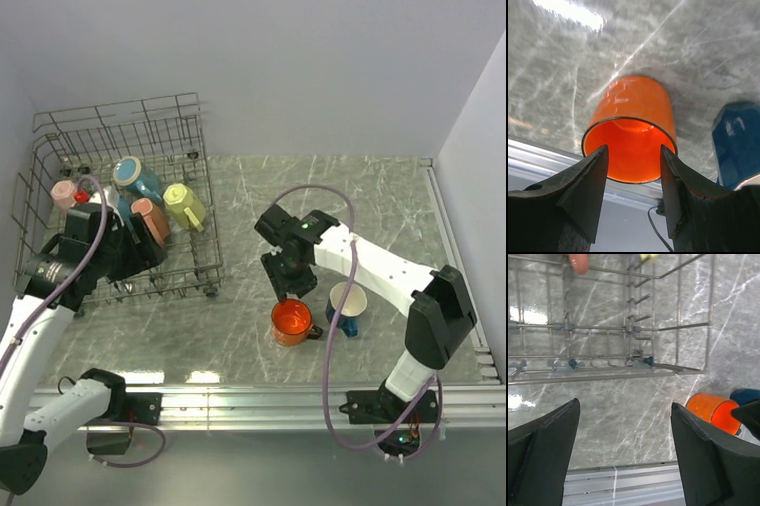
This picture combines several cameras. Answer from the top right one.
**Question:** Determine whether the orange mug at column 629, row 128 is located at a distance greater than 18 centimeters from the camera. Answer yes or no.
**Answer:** Yes

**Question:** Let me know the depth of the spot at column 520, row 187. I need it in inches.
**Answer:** About 15.5 inches

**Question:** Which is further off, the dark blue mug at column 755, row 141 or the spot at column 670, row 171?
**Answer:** The dark blue mug at column 755, row 141

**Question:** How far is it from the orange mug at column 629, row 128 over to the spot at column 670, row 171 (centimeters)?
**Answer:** About 17.2 centimeters

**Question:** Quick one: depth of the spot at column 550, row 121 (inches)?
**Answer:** About 11.2 inches

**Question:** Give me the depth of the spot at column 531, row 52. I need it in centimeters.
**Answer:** About 22.5 centimeters

